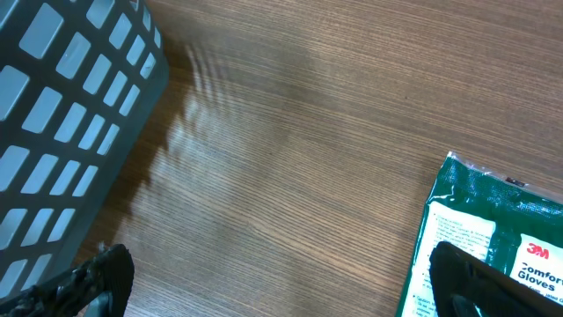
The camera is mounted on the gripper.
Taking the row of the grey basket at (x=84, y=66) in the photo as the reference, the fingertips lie below it.
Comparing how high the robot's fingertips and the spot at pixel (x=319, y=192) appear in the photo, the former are lower.
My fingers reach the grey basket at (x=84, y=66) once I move 12.6 cm left, 4.6 cm up and 11.8 cm forward.
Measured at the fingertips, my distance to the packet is 22.3 cm.
